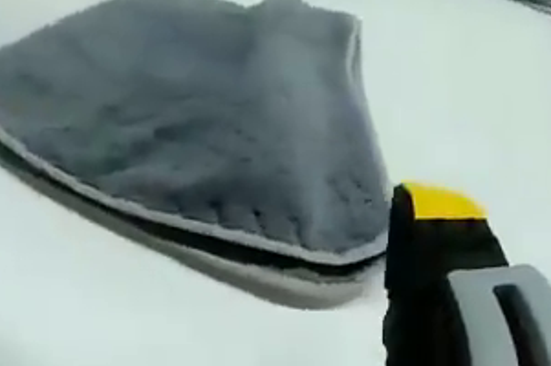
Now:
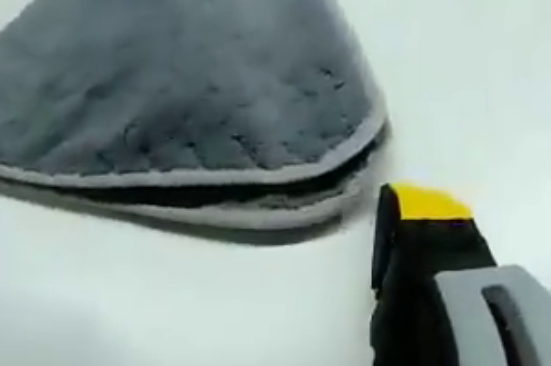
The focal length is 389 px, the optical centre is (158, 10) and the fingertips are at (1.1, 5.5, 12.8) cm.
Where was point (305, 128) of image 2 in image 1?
[339, 226]
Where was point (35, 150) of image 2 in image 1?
[95, 167]
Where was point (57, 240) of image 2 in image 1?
[104, 261]
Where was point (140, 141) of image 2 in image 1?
[210, 196]
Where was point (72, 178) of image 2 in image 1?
[135, 207]
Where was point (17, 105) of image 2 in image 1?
[73, 112]
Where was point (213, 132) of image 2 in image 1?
[275, 208]
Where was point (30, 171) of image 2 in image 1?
[88, 185]
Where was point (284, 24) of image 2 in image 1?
[333, 132]
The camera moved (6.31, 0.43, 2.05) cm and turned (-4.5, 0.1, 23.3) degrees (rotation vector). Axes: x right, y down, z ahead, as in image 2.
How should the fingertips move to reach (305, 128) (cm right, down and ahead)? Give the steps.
Match in image 1: (339, 226)
Lens distortion: too large to triangulate
Depth by eye ~ 13.6 cm
Right of the camera ~ 5.6 cm
Down from the camera ~ 4.5 cm
From the fingertips = (right, down, depth) - fingertips = (5.6, 4.5, 13.6) - (1.1, 5.5, 12.8) = (4.5, -1.0, 0.8) cm
Between the fingers? maybe
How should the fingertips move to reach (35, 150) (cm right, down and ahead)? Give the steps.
Match in image 1: (95, 167)
Lens distortion: too large to triangulate
Depth by eye ~ 18.3 cm
Right of the camera ~ -6.3 cm
Down from the camera ~ 7.2 cm
From the fingertips = (right, down, depth) - fingertips = (-6.3, 7.2, 18.3) - (1.1, 5.5, 12.8) = (-7.4, 1.7, 5.5) cm
Between the fingers? no
